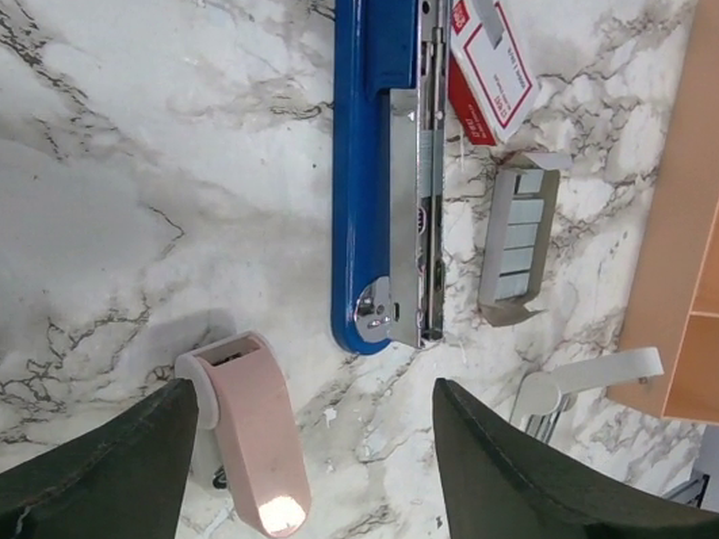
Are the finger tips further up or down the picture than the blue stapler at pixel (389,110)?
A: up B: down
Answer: B
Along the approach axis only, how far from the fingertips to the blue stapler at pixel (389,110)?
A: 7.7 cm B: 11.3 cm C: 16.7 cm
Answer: B
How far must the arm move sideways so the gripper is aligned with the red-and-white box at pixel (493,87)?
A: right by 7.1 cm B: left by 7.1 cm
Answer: A
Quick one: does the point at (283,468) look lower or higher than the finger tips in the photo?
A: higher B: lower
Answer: B
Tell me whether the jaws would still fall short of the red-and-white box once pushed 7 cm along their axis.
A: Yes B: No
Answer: A
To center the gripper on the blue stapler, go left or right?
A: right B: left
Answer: A
